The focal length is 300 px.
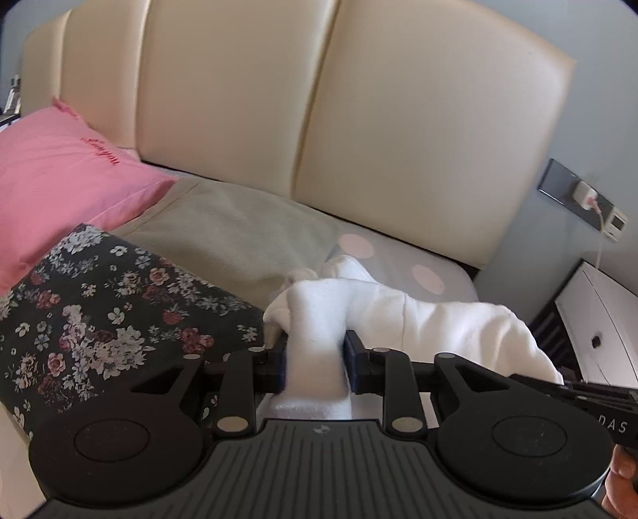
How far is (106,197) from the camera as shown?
0.414 m

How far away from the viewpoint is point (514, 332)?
0.611ft

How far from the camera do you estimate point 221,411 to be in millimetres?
66

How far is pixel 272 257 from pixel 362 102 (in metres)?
0.341

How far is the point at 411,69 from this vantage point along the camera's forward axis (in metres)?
0.427

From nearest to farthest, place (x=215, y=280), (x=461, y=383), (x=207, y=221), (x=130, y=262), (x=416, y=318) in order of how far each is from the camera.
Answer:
(x=461, y=383), (x=416, y=318), (x=130, y=262), (x=215, y=280), (x=207, y=221)

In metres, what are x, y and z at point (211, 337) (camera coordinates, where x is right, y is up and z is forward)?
(-0.094, -0.061, 0.241)

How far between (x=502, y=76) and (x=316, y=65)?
1.146 feet

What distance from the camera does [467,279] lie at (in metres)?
0.608

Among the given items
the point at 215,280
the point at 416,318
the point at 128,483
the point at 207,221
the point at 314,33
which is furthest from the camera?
the point at 314,33

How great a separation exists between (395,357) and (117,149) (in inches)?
25.76

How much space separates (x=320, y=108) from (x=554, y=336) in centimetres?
93.8

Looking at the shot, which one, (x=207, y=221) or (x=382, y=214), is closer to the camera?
(x=207, y=221)

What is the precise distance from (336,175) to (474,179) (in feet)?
0.920

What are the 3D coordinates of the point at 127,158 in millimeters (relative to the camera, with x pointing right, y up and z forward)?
(-386, 218, 477)

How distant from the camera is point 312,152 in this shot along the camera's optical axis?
56.9 cm

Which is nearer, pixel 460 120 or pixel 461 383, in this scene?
pixel 461 383

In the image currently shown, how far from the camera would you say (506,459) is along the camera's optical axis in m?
0.043

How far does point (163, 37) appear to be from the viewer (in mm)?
463

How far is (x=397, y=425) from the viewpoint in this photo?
0.061m

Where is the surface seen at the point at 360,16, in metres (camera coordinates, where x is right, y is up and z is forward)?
(0.072, 0.448, 0.389)

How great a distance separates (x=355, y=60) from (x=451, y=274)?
468 millimetres

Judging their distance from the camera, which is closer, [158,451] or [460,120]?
[158,451]
